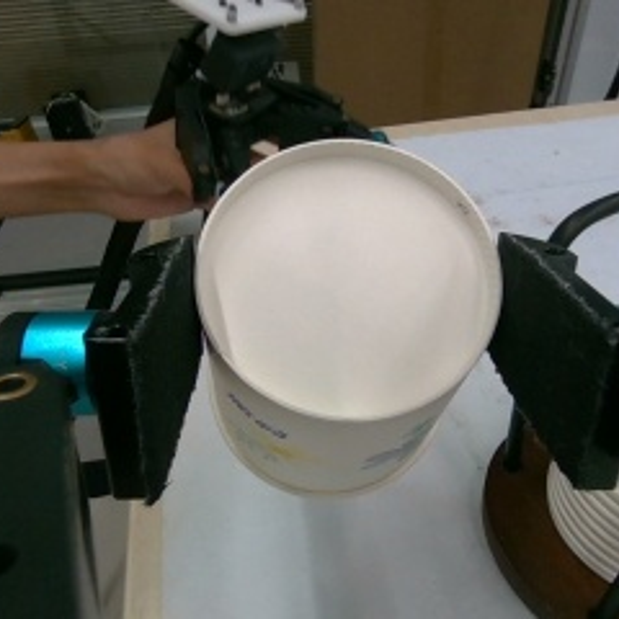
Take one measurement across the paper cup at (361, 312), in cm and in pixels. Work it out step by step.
Physical size ≈ 5.3 cm
Edges: (208, 336), (499, 292)
Apparent size = sqrt((499 - 208)^2 + (336 - 292)^2) = 294 px
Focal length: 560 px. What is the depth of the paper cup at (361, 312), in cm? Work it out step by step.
Depth = focal length * physical size / apparent size = 560 * 5.3 / 294 = 10.1 cm
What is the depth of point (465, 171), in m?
0.494
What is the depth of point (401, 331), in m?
0.105
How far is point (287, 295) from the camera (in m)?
0.106
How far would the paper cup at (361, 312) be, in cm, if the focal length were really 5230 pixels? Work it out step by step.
Depth = focal length * physical size / apparent size = 5230 * 5.3 / 294 = 94.3 cm
